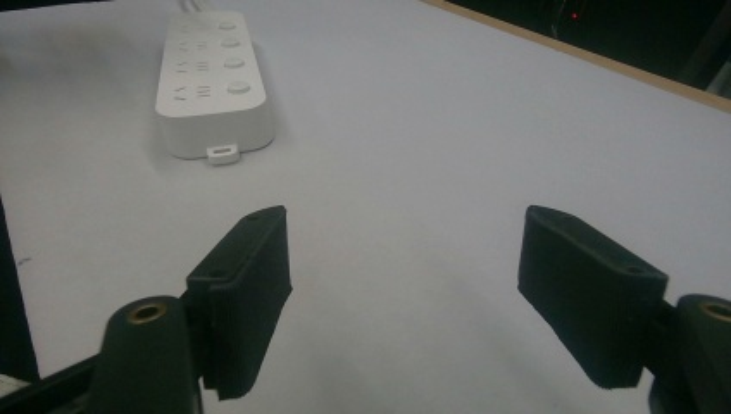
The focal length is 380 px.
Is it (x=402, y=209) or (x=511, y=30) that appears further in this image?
(x=511, y=30)

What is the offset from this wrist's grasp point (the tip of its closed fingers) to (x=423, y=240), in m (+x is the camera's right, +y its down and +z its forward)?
(0.022, 0.009, 0.084)

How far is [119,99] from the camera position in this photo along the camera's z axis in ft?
0.937

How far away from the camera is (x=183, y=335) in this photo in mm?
60

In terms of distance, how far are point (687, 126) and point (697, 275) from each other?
182 mm

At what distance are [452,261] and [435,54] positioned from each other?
273 millimetres

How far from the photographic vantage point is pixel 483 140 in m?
0.270

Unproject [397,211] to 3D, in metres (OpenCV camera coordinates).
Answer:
(0.019, 0.002, 0.211)

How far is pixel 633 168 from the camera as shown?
25.6 centimetres

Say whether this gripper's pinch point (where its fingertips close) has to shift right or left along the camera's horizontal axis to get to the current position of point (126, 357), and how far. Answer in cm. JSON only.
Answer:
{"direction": "left", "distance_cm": 4.5}

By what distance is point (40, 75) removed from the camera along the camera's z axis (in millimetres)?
306

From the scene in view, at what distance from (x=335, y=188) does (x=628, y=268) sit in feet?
0.547

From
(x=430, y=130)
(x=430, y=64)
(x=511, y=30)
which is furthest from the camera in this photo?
(x=511, y=30)

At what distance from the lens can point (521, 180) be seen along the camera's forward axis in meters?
0.239

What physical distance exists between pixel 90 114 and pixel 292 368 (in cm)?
24.6

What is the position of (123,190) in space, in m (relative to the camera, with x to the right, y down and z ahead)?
(-0.137, -0.010, 0.212)

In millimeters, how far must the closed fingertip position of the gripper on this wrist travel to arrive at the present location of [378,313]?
64

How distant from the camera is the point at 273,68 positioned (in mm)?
337

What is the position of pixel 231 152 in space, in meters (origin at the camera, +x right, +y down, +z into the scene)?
(-0.082, -0.034, 0.232)

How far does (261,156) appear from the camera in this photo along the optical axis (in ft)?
0.792

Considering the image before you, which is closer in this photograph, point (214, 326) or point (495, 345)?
point (214, 326)

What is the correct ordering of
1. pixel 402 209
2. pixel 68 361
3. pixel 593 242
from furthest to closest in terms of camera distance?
pixel 402 209
pixel 68 361
pixel 593 242

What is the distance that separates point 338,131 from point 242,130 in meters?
0.067

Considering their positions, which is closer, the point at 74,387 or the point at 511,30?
the point at 74,387

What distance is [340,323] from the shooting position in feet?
0.522

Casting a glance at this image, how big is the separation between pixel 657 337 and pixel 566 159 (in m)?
0.218

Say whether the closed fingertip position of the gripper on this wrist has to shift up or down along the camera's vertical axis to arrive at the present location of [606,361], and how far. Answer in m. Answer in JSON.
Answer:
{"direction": "down", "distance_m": 0.022}
